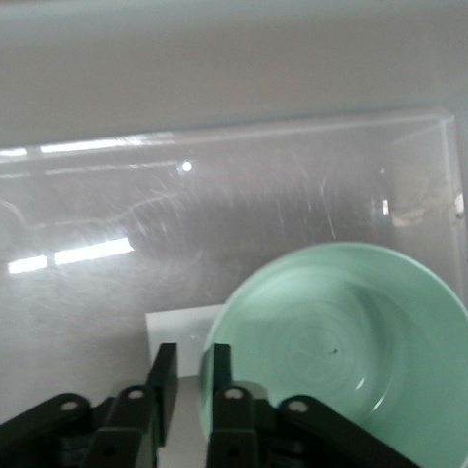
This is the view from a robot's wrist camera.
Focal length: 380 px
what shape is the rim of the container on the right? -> the rim is round.
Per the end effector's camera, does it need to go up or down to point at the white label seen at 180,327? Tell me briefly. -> Up, in its own frame.
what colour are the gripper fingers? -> black
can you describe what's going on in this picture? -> a black two-fingered gripper reaches in from the bottom, with one finger on each side of the rim of a pale green bowl or cup. behind it is a scratched, shiny clear plastic surface with bright light reflections, and a white rectangular piece sits partly hidden near the gripper.
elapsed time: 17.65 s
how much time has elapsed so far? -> 17.65 seconds have elapsed.
